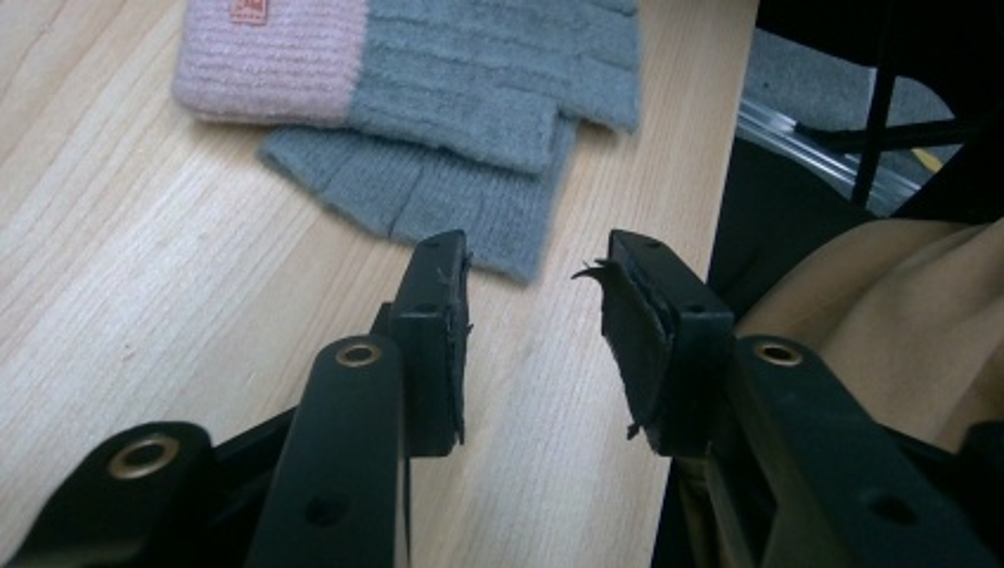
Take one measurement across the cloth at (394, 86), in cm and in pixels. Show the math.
True size ≈ 16.2 cm
Opposite edges: (174, 86), (635, 86)
Size in the image = 635 − 174 = 461 px
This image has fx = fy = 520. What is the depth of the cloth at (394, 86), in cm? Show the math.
Distance from the camera = focal length × true size ÷ size in the image = 520 × 16.2 ÷ 461 = 18.3 cm
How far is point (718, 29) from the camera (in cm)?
23.9
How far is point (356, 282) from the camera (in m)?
0.155
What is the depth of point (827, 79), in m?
1.208
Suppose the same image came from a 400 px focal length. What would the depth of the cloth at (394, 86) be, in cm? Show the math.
Distance from the camera = focal length × true size ÷ size in the image = 400 × 16.2 ÷ 461 = 14.1 cm
